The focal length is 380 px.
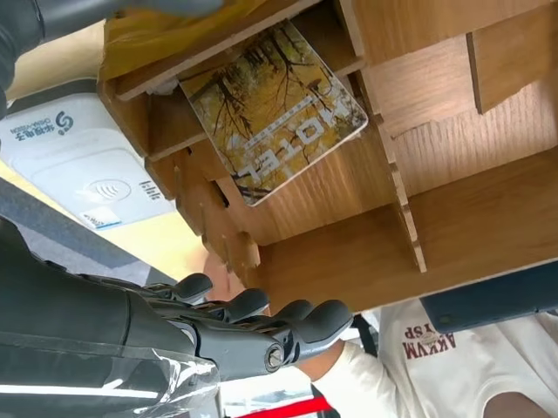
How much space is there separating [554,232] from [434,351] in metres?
0.61

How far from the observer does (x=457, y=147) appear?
0.758ft

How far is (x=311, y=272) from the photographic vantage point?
0.847ft

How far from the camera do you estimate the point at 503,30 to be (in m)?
0.18

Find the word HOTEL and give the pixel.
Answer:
(309, 131)

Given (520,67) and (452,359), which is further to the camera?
(452,359)

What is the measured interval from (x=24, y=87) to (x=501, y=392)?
809mm

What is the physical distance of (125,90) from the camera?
154 millimetres

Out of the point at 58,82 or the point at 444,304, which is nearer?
the point at 58,82

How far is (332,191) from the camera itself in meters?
0.25

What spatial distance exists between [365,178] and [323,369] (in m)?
0.55

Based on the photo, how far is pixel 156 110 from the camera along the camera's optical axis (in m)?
0.18

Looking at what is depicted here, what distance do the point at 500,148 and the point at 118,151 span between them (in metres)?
0.24

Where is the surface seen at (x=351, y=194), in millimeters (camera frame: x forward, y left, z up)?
(251, -47, 9)

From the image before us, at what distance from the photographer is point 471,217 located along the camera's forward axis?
0.24 metres

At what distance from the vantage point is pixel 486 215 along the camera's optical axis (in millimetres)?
234

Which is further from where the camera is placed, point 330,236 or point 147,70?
point 330,236

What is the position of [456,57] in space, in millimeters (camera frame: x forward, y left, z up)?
(188, -85, 73)
